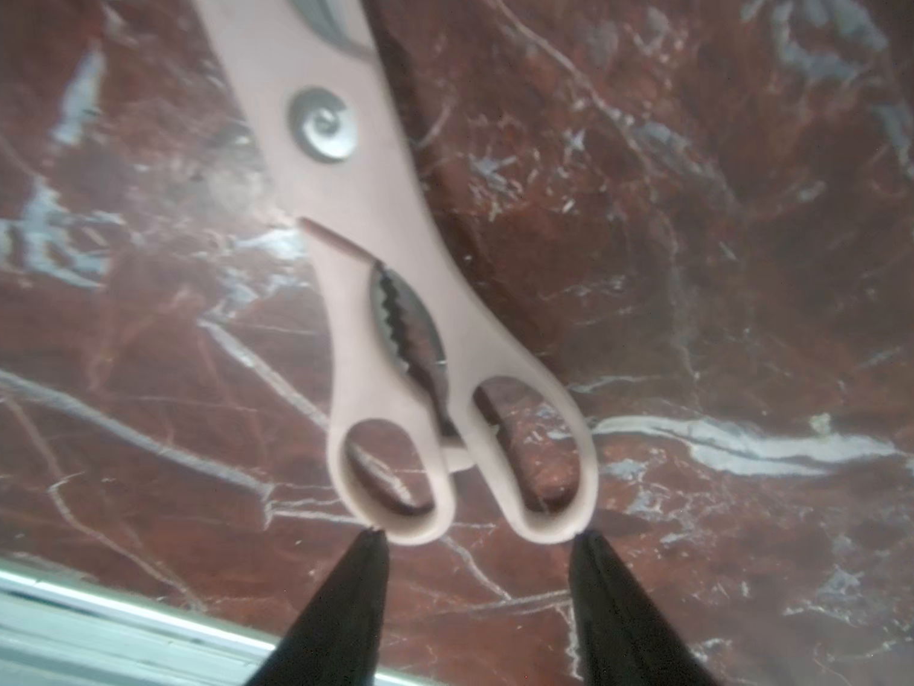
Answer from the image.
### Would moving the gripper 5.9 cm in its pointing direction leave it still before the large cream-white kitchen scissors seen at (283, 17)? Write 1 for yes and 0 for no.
0

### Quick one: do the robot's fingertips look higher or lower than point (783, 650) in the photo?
higher

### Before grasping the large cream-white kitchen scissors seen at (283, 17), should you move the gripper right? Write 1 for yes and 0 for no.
0

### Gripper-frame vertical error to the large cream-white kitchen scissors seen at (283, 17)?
up: 10.0 cm

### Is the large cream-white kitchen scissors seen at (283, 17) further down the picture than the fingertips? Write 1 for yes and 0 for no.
0

